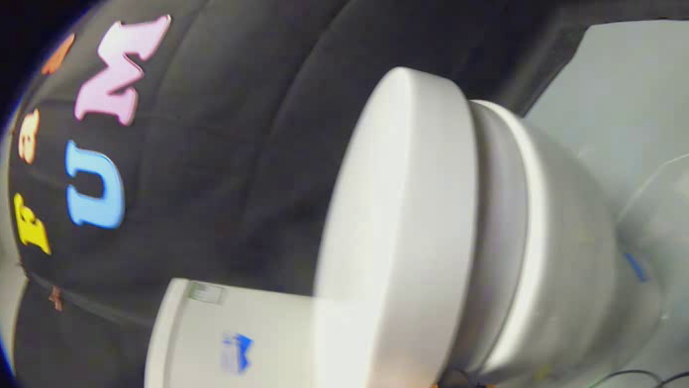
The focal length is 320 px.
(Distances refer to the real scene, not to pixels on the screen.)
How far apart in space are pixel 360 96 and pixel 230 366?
783 millimetres

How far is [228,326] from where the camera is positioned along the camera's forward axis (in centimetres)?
51.4

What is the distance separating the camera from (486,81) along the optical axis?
87.6 cm

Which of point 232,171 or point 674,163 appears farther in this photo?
point 232,171

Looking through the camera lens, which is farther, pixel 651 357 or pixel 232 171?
pixel 232 171

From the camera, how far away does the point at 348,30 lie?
757 millimetres

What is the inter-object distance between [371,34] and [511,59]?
17.74 inches

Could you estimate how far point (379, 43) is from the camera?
0.786m

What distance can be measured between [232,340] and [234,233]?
1.806 ft

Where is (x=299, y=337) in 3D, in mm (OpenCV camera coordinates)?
(-99, 281, 520)

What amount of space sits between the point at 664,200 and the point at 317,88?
0.827 meters

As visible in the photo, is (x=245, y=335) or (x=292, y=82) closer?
(x=245, y=335)

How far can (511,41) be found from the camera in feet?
2.641

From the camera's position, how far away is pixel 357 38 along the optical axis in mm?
772

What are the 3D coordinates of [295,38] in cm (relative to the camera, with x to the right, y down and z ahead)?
(-17.7, -47.7, 75.0)

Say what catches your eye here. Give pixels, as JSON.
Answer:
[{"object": "closed toilet lid", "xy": [398, 254]}]

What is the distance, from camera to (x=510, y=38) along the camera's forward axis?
80.0cm

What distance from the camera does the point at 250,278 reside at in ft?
3.567
